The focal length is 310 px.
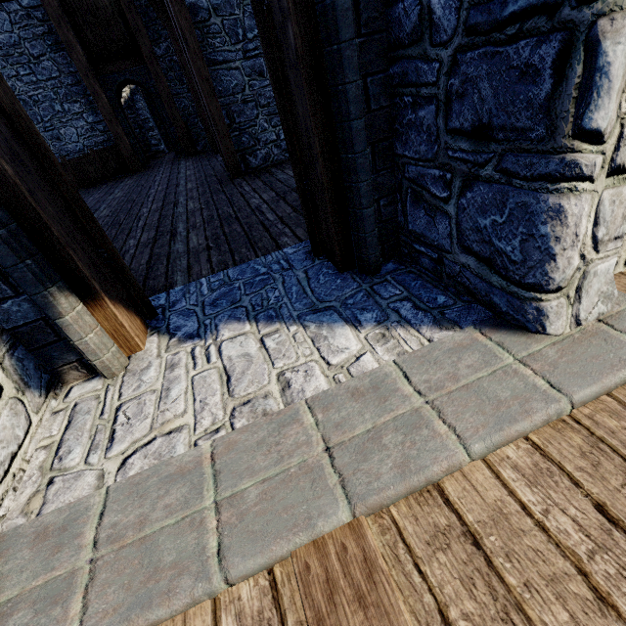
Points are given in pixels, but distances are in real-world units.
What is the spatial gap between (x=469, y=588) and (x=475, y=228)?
160cm

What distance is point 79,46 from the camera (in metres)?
9.90

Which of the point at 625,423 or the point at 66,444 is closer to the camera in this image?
the point at 625,423

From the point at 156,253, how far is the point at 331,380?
342cm

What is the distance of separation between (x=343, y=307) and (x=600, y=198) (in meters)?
1.44

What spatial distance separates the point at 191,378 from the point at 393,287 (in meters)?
1.56

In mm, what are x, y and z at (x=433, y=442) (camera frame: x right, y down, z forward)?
(523, 561, 1355)

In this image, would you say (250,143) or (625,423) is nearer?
(625,423)

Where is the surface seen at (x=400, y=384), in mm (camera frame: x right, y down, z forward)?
(456, 374, 1629)

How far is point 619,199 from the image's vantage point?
136 cm

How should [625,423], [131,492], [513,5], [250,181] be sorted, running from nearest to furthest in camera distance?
1. [513,5]
2. [625,423]
3. [131,492]
4. [250,181]

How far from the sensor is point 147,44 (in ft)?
33.8

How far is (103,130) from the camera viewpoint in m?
11.2

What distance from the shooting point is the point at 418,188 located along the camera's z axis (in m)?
2.10

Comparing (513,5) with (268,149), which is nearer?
(513,5)

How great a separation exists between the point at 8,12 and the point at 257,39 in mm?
9259

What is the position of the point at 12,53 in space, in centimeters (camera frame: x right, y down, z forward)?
(-923, -797, 961)

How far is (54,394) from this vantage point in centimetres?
216

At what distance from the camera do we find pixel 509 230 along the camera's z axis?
1537mm

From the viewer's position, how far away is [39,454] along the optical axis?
5.96 feet

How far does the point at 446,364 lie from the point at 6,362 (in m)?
2.55

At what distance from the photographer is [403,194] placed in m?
2.29

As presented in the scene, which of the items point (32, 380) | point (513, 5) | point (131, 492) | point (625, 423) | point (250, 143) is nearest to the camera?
point (513, 5)
